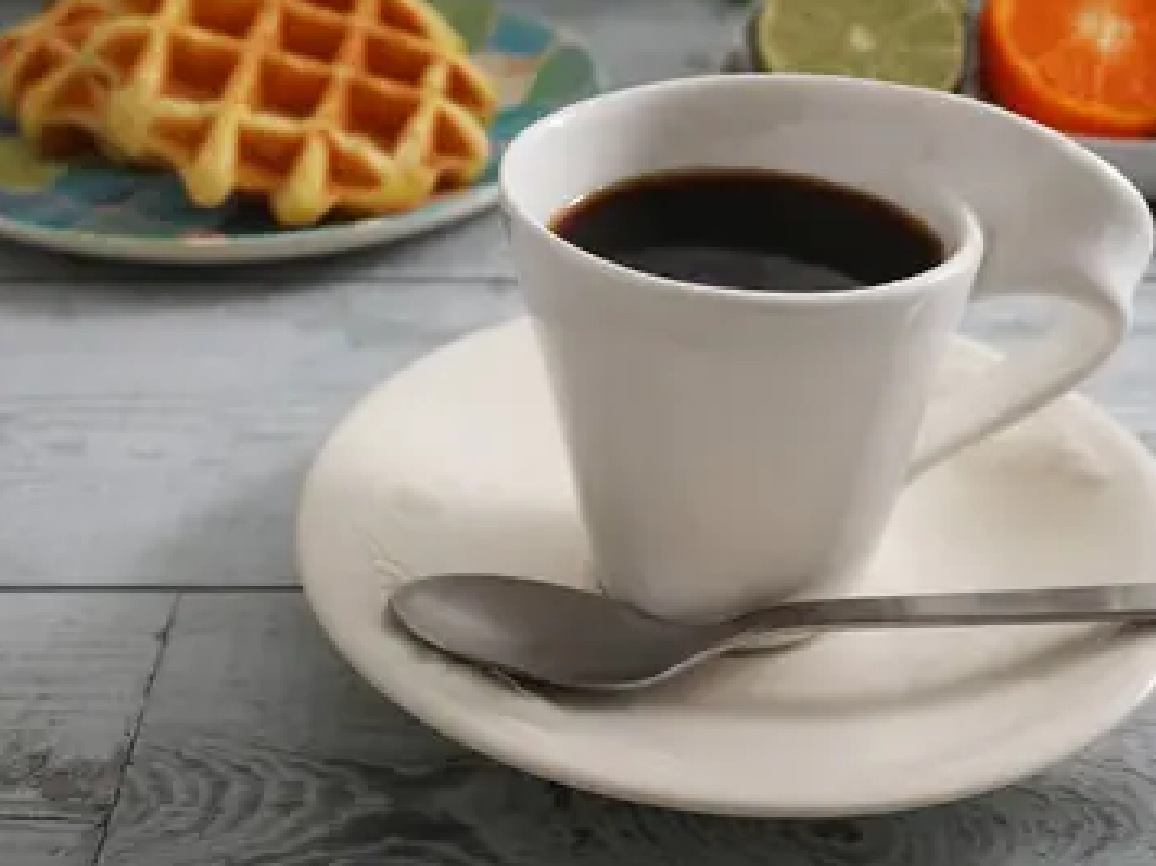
Width-wise, the white coffee cup at x=802, y=376 comes in at 9.9 centimetres.
Seen from the camera, the teal patterned plate at x=151, y=206 lies at a depth of 62.8 centimetres.
The nearer to the camera, of the white coffee cup at x=802, y=376 and the waffle at x=258, y=79, is the white coffee cup.
